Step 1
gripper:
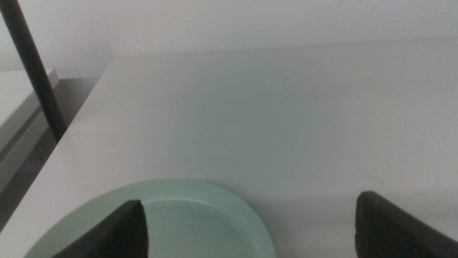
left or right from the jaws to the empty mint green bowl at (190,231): Left
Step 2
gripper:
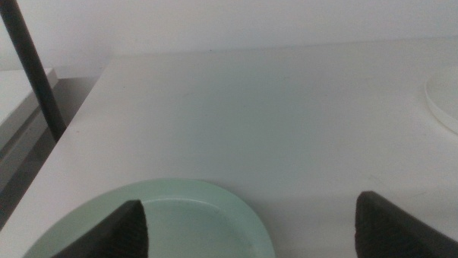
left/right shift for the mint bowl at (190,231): 4.7cm to the left
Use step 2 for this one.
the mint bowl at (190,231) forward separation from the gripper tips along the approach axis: 13.7cm
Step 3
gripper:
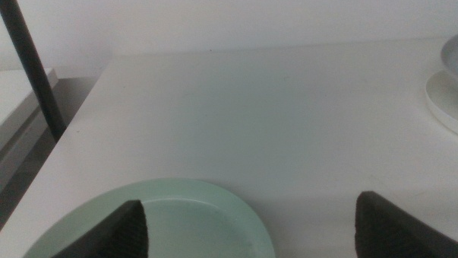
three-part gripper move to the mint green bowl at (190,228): 4.8cm to the left, 10.6cm down and 14.1cm forward
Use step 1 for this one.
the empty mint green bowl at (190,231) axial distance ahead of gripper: 13.8cm
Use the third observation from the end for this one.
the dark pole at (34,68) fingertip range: 36.7cm
